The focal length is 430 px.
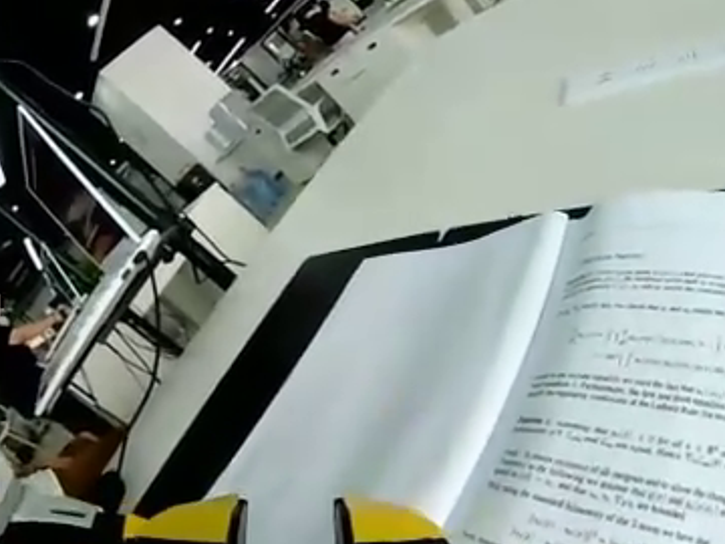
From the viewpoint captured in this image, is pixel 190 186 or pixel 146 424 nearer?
pixel 146 424

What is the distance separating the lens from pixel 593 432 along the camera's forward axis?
4.74 inches

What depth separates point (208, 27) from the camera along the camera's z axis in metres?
4.54

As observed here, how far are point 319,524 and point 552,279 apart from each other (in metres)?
0.16

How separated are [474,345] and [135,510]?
32.1 centimetres

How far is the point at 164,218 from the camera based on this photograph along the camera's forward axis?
1.623 ft

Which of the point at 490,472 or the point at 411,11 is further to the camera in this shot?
the point at 411,11

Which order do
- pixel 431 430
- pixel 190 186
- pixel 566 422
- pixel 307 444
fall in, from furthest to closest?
1. pixel 190 186
2. pixel 307 444
3. pixel 431 430
4. pixel 566 422

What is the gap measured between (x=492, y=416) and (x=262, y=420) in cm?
17.6

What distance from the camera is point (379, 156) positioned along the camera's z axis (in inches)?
20.59

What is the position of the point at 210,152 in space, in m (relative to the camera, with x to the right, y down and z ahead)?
(-1.482, -1.242, 3.981)

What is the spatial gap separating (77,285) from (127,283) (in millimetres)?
928

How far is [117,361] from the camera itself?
1591 millimetres

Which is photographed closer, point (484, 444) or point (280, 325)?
point (484, 444)

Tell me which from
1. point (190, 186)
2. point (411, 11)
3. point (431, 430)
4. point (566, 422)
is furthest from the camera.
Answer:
point (190, 186)

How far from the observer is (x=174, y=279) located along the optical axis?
1880 mm

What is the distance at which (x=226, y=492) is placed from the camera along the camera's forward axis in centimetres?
23.6

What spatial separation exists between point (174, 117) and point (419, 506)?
446.9 centimetres

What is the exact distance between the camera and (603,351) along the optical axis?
138mm

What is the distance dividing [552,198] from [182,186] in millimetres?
4618

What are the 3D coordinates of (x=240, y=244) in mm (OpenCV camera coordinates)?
(-578, -136, 1977)

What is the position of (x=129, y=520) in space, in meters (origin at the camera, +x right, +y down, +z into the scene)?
(-0.142, 0.157, 0.204)

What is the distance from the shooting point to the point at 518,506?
11.9 centimetres
